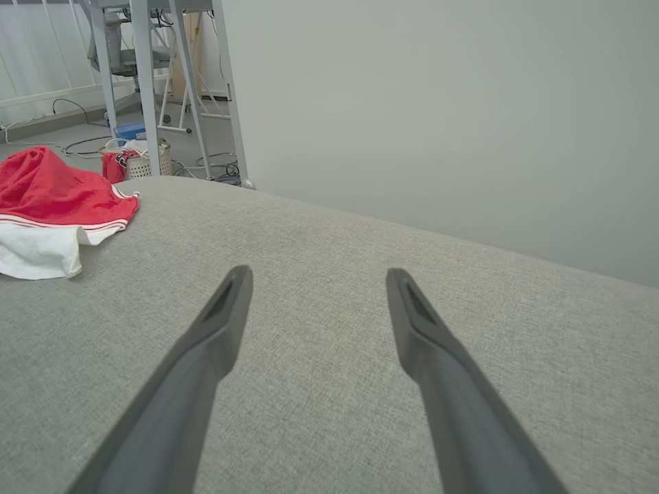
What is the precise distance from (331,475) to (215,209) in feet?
1.051

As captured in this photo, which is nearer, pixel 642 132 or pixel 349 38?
pixel 642 132

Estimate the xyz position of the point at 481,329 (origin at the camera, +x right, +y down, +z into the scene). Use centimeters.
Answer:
(10.1, 5.5, 23.1)

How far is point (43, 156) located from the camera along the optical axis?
36.8cm

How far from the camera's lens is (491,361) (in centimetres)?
20.8

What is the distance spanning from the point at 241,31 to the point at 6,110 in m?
2.615

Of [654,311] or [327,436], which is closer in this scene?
[327,436]

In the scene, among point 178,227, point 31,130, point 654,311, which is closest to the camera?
point 654,311

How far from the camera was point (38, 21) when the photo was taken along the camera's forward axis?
2.109 meters

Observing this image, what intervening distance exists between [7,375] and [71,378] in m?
0.049

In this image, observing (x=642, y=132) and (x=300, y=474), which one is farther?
(x=642, y=132)

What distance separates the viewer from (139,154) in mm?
1333

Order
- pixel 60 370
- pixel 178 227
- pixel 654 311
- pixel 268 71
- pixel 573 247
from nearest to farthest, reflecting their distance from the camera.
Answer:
pixel 60 370
pixel 654 311
pixel 178 227
pixel 573 247
pixel 268 71

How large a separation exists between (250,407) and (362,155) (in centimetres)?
49.4

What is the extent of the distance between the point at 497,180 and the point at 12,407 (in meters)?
0.567

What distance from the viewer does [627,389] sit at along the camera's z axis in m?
0.193

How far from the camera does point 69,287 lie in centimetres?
27.1

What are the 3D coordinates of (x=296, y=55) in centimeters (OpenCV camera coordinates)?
(-5.6, -33.0, 57.3)

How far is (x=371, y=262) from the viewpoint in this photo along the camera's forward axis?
0.299 meters

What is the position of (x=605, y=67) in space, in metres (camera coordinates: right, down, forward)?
(0.306, -0.199, 0.377)

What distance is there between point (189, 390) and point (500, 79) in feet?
1.655

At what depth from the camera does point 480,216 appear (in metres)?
0.533

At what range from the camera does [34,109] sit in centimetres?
223.7
